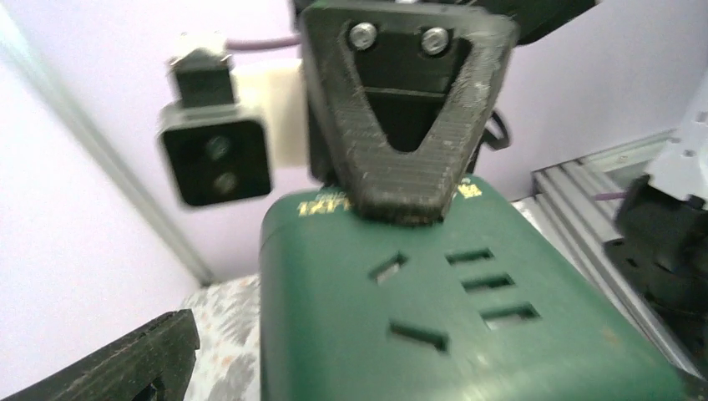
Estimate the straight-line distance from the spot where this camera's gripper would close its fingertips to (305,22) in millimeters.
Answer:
89

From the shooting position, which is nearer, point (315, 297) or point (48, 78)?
point (315, 297)

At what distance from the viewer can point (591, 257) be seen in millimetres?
480

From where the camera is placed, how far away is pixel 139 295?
666mm

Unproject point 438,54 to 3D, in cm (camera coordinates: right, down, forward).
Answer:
(2.6, -4.4, 11.1)

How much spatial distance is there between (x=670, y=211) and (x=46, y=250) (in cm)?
77.3

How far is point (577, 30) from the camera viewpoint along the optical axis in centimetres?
53.4

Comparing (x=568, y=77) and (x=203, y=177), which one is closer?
(x=203, y=177)

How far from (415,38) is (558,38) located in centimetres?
55.5

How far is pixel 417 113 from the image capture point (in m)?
0.12

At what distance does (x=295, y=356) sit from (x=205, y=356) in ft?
2.12

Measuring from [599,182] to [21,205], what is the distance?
2.889ft

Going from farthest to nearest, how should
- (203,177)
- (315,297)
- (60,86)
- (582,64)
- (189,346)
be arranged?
(60,86), (582,64), (203,177), (189,346), (315,297)

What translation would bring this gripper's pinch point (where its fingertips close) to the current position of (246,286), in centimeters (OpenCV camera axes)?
(-22.0, 13.9, 62.9)

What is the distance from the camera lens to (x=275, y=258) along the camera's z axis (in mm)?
69

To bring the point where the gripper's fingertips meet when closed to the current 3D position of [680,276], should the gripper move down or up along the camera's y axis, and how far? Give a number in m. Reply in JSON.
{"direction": "down", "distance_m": 0.038}

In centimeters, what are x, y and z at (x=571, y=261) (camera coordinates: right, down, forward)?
(29.5, 8.4, 48.9)

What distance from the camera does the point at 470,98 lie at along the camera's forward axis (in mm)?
89

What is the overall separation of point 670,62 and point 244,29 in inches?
26.00

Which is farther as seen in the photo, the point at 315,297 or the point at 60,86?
the point at 60,86

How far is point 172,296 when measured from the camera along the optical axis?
73.8cm

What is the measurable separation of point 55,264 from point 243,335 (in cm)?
30.4

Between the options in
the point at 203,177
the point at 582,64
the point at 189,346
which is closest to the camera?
the point at 189,346

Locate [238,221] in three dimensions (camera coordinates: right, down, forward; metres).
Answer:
(-0.242, 0.046, 0.747)

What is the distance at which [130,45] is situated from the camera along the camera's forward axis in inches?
22.43

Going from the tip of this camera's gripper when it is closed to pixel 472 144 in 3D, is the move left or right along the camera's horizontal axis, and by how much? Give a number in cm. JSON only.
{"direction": "right", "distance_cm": 2.5}

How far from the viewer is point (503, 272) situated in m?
0.06
